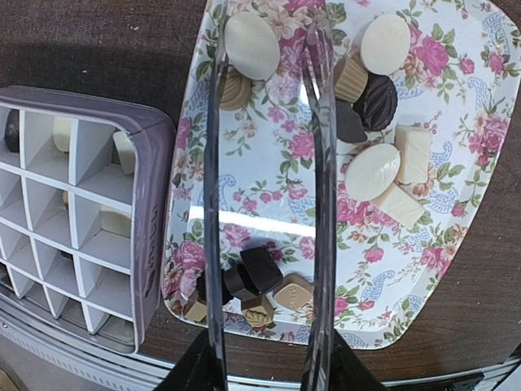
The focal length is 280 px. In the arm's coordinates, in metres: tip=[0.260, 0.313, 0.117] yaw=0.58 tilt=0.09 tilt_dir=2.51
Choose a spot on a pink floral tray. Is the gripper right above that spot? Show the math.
Pink floral tray: pixel (457, 81)
Spot straight below the gripper: (272, 226)
Offset right in the image ≈ 0.128 m
Offset up in the image ≈ 0.102 m
Image right, in the arm's axes = (cos(yaw), sin(yaw)) = (cos(0.58), sin(0.58)) = (0.836, 0.548)
Image up, in the arm's axes = (-sin(yaw), cos(yaw)) = (-0.548, 0.836)
Move = offset right × image right + offset up × image up = 0.128 × (0.836, 0.548) + 0.102 × (-0.548, 0.836) = (0.051, 0.155) m
New position = tip + move = (0.260, 0.313) + (0.051, 0.155) = (0.311, 0.468) m
Distance to move = √(0.051² + 0.155²) = 0.163 m
Lined up (within 0.02 m)? 0.163 ≥ 0.02, so no
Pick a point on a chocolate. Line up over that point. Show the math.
Chocolate: pixel (377, 105)
Spot straight below the gripper: (272, 226)
Offset right in the image ≈ 0.060 m
Offset up in the image ≈ 0.080 m
Image right, in the arm's axes = (cos(yaw), sin(yaw)) = (cos(0.58), sin(0.58)) = (0.836, 0.548)
Image up, in the arm's axes = (-sin(yaw), cos(yaw)) = (-0.548, 0.836)
Move = offset right × image right + offset up × image up = 0.060 × (0.836, 0.548) + 0.080 × (-0.548, 0.836) = (0.006, 0.100) m
New position = tip + move = (0.260, 0.313) + (0.006, 0.100) = (0.266, 0.413) m
Distance to move = √(0.006² + 0.100²) = 0.100 m
Lined up to begin with (within 0.02 m)? 0.100 ≥ 0.02, so no
